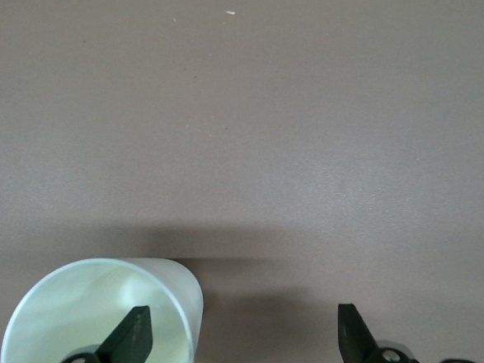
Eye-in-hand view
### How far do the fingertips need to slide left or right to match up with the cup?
Left by 88 mm

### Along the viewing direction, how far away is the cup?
Approximately 161 mm

